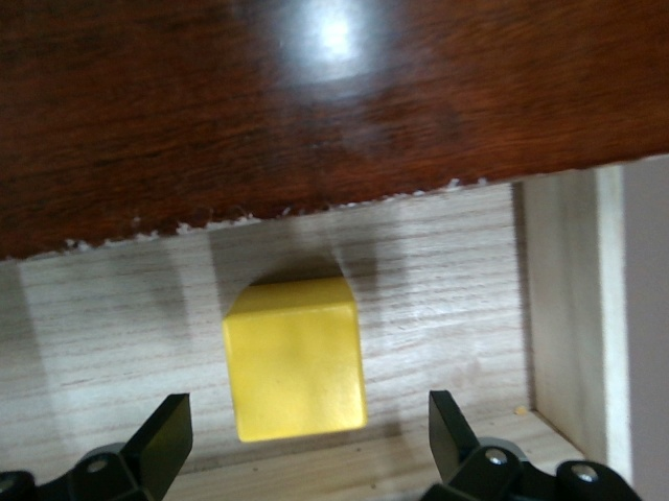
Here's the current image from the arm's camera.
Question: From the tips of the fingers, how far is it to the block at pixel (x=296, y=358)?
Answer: Roughly 0.028m.

